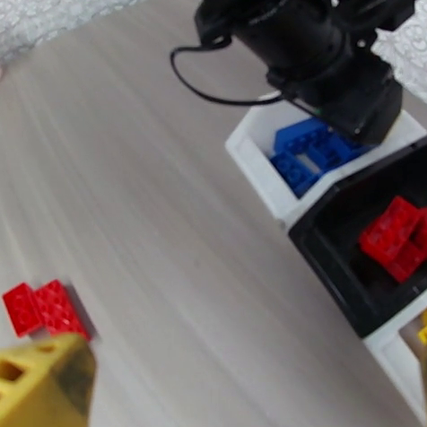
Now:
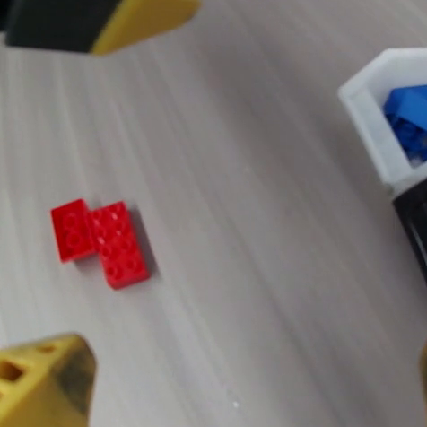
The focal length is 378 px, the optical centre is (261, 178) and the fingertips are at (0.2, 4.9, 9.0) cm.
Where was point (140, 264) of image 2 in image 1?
[80, 329]
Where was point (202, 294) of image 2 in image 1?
[136, 347]
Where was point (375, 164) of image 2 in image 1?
[266, 204]
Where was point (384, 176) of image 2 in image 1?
[274, 213]
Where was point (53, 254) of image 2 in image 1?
[10, 332]
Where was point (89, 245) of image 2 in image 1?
[36, 319]
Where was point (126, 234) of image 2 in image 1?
[64, 306]
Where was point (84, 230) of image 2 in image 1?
[31, 308]
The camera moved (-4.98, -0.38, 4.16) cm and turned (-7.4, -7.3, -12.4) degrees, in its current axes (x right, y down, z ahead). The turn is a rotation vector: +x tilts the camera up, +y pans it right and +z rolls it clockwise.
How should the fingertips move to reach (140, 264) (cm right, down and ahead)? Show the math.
Same point in image 1: (80, 329)
Lens distortion: too large to triangulate
Depth by eye ≈ 26.1 cm
Right of the camera ≈ -8.8 cm
Down from the camera ≈ 6.3 cm
Offset = (right, down, depth) - fingertips = (-8.8, 6.3, 26.1) - (0.2, 4.9, 9.0) = (-9.0, 1.4, 17.1) cm
Between the fingers? no
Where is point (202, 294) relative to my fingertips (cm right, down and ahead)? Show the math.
Same point in image 1: (136, 347)
Lens distortion: too large to triangulate
Depth by eye ≈ 27.5 cm
Right of the camera ≈ -4.5 cm
Down from the camera ≈ 8.8 cm
Offset = (right, down, depth) - fingertips = (-4.5, 8.8, 27.5) - (0.2, 4.9, 9.0) = (-4.7, 3.9, 18.5) cm
Between the fingers? no
